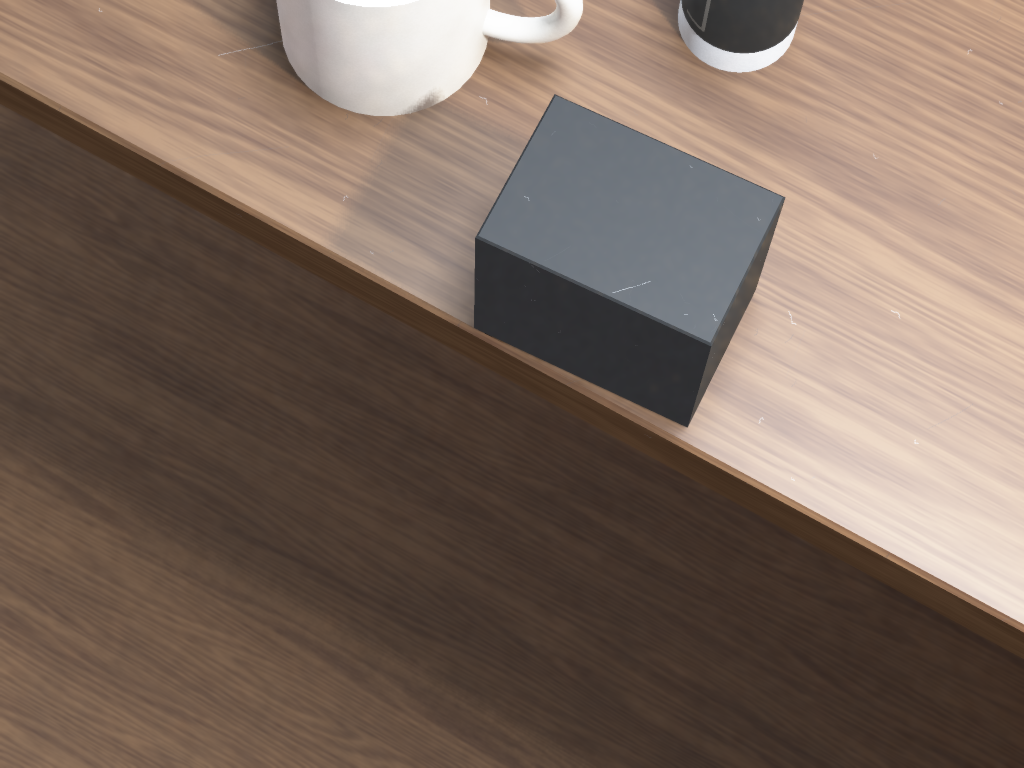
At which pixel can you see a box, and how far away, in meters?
[621, 259], 0.725 meters

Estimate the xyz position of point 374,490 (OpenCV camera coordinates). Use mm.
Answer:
(-96, 75, 1510)

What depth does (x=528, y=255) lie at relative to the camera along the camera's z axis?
0.725m

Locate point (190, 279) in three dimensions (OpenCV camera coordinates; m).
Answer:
(-0.234, -0.076, 1.564)

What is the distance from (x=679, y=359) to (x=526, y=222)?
0.071 m

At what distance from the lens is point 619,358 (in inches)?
30.01

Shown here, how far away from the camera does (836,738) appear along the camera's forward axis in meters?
1.455

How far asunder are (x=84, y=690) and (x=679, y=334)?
0.843 metres

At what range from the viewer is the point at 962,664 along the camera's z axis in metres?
1.475

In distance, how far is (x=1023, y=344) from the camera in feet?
2.645

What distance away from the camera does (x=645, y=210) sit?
73.2 centimetres

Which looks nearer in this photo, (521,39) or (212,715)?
(521,39)

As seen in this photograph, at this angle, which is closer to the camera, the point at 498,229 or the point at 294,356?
the point at 498,229

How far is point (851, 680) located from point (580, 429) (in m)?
0.257

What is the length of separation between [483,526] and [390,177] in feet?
2.300

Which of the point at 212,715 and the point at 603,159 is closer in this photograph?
the point at 603,159

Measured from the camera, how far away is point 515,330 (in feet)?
2.577

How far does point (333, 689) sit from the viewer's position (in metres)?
1.459
